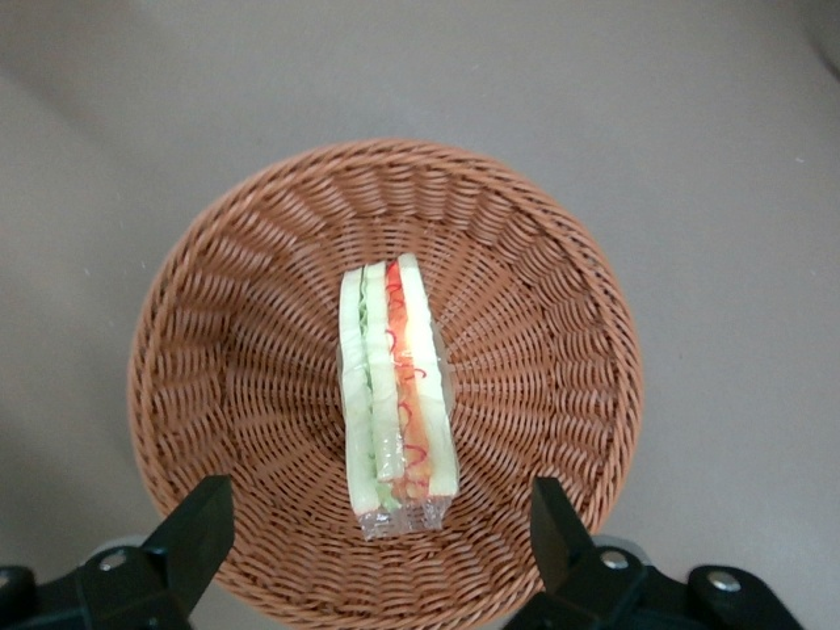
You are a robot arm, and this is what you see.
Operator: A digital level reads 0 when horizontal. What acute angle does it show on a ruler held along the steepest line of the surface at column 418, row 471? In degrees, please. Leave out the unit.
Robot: 25
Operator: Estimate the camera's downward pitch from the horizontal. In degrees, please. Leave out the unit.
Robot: 85
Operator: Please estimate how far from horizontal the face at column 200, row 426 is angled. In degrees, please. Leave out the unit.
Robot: 51
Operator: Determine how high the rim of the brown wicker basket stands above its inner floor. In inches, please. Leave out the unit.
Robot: 2
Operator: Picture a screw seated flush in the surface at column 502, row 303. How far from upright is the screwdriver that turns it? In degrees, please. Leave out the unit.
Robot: 2
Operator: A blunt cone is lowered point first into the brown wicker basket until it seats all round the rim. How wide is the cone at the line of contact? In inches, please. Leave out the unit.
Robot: 11
